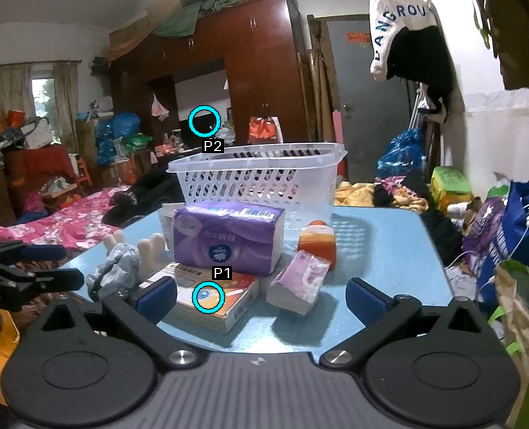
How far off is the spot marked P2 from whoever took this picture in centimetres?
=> 304.2 cm
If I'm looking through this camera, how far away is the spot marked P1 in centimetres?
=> 24.7 cm
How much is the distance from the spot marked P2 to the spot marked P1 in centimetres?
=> 311.9 cm
